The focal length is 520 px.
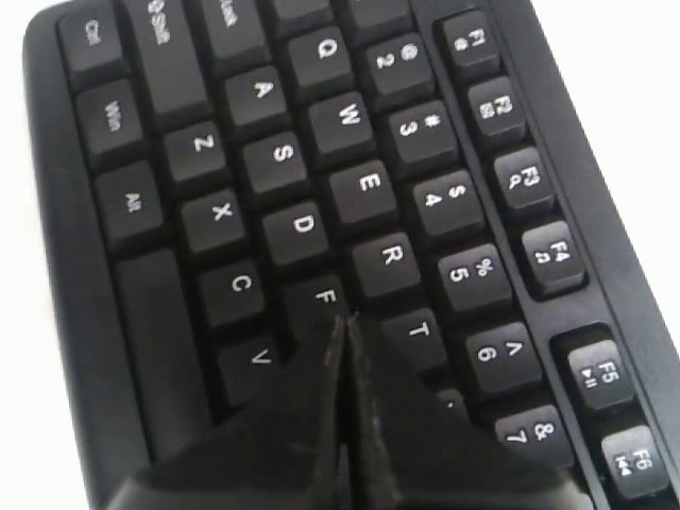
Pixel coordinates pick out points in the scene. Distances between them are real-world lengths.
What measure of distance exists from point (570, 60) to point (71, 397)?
16.0 centimetres

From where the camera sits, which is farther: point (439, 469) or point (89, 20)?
point (89, 20)

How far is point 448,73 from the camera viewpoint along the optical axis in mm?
134

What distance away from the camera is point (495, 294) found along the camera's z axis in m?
0.123

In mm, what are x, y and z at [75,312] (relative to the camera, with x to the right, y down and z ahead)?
(-67, 20, 134)

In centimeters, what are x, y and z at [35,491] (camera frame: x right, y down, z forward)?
(-7.9, 6.7, 13.8)

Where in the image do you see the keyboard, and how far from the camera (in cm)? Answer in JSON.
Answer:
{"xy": [278, 159], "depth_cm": 13.3}

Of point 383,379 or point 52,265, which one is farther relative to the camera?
point 52,265

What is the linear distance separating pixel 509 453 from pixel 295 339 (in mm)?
69

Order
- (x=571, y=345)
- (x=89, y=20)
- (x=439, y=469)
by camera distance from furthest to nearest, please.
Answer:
(x=89, y=20)
(x=571, y=345)
(x=439, y=469)

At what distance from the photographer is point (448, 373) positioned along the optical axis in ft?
0.401

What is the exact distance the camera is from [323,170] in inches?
5.22

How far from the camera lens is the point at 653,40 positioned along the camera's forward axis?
5.75 inches

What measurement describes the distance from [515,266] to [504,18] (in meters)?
0.064

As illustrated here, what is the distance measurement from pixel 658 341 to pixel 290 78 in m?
0.109

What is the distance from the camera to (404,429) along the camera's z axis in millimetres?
69

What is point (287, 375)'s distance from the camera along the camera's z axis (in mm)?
87

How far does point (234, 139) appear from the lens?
0.136 metres
